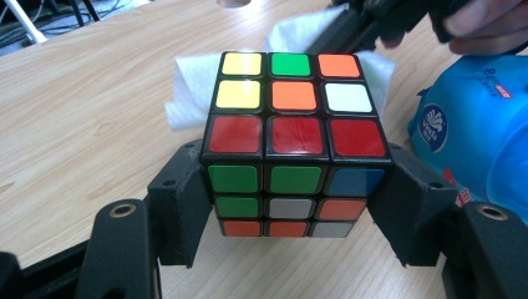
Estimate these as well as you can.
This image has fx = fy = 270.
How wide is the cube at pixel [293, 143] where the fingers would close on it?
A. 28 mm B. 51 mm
B
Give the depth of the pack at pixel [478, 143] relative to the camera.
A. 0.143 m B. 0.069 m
A
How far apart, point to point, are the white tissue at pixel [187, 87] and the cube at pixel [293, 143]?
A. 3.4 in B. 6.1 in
A
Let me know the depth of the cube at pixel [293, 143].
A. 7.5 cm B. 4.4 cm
A
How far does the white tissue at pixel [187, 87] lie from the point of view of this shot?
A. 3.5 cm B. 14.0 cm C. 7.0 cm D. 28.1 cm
B
